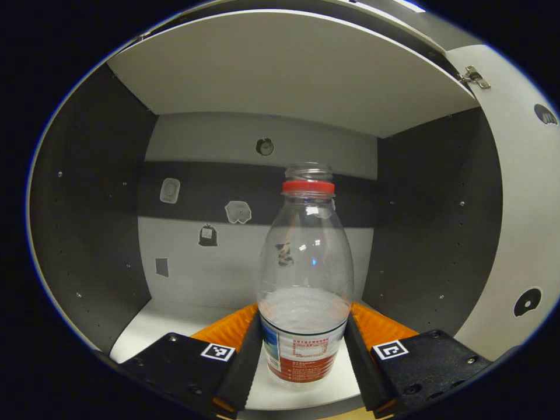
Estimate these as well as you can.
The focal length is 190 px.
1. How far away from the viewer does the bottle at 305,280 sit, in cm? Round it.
9
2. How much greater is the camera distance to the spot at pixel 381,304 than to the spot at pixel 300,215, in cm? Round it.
19
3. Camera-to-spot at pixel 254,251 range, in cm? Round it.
33
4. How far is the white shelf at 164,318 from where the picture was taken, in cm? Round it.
25
